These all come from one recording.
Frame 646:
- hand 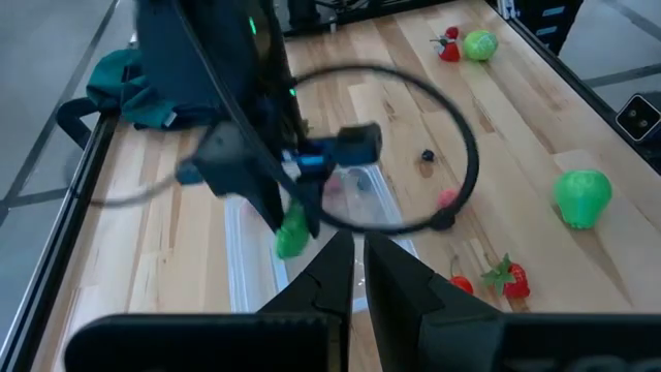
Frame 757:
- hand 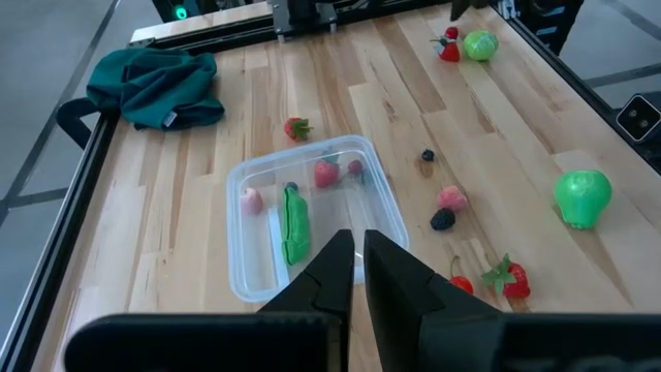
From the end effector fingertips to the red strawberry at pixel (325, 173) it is 33.5 centimetres.
